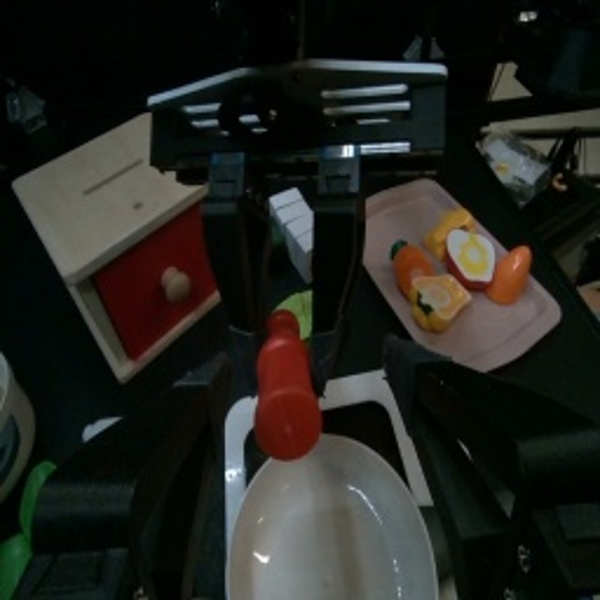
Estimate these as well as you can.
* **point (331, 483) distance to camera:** 264 millimetres
